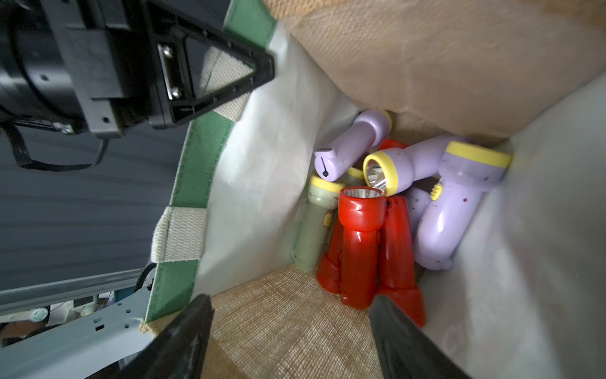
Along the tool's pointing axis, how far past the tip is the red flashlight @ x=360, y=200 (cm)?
11.6 cm
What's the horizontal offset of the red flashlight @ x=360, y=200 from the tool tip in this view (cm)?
6.4 cm to the right
